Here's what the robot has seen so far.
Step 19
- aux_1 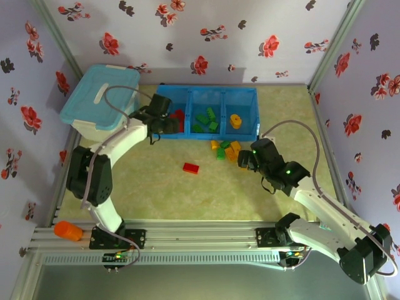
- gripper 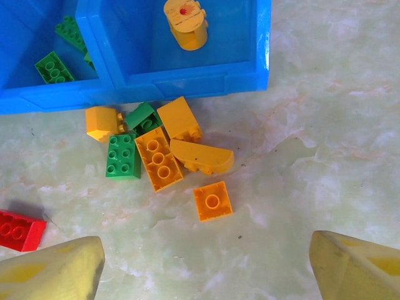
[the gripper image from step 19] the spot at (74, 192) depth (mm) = 280
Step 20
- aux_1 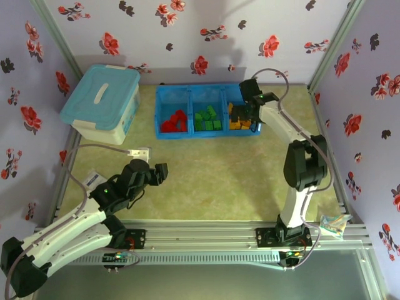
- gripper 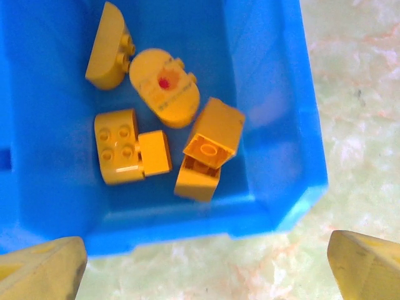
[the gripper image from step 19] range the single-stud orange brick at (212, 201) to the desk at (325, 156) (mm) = 122
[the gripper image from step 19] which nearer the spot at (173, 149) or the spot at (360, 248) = spot at (360, 248)
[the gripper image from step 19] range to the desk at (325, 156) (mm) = 245
